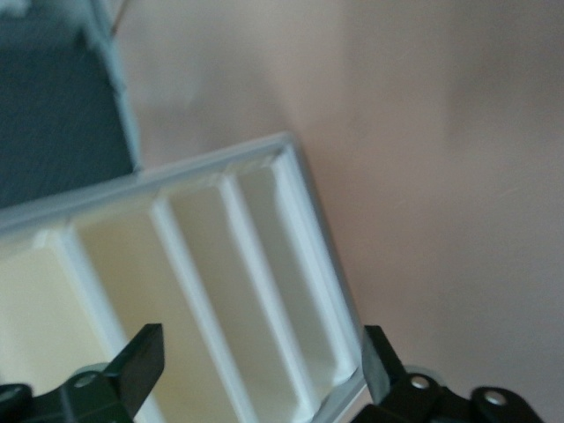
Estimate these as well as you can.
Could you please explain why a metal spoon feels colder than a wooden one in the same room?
Metal conducts heat away from your hand faster than wood does.

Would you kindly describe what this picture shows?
A blurry view shows a pale, divided tray-like object with a grey rim next to a dark object with a light edge, with black gripper fingers at the bottom.

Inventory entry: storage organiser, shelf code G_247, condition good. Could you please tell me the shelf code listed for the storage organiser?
G_247

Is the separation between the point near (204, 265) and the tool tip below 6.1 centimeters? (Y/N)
N

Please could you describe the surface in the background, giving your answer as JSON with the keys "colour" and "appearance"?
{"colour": "brownish grey", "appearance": "smooth and slightly shiny"}

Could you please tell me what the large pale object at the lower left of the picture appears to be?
A tray-like object with dividers

